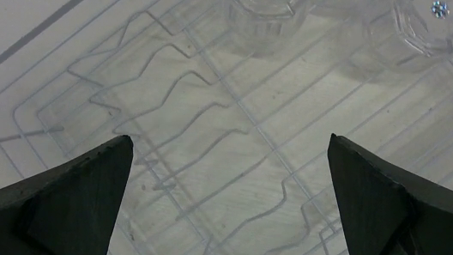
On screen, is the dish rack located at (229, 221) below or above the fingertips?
In the 2D image, the dish rack located at (229, 221) is below the fingertips.
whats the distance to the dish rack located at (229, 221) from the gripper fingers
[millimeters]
Right now, the dish rack located at (229, 221) is 222 millimeters from the gripper tips.
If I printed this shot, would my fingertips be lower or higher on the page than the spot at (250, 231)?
In the shot, the fingertips appear higher than the spot at (250, 231).
